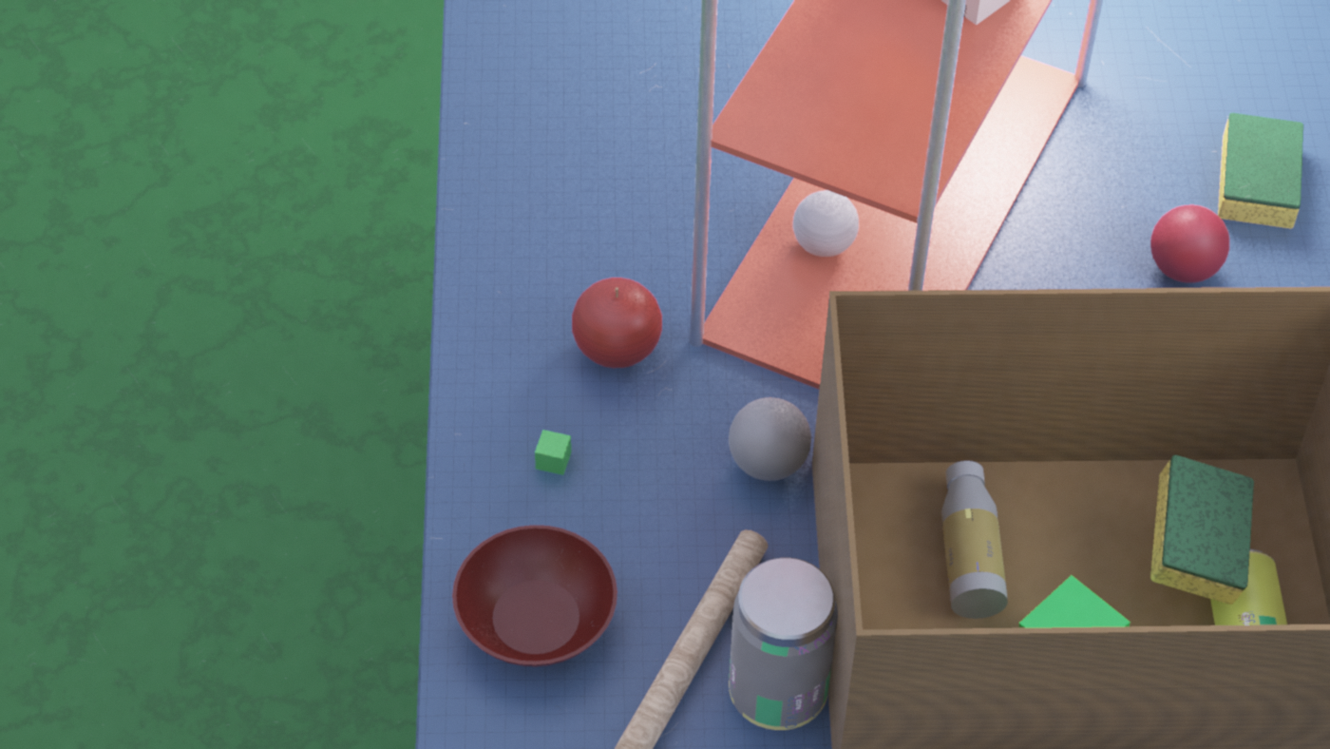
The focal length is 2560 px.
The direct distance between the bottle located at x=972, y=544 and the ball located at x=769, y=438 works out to 0.6 ft.
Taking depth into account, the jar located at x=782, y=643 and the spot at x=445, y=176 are 2.1 ft apart.
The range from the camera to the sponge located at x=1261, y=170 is 7.4 ft.
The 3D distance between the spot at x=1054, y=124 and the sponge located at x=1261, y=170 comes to 0.6 ft.
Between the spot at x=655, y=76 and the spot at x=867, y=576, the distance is 1.9 ft.
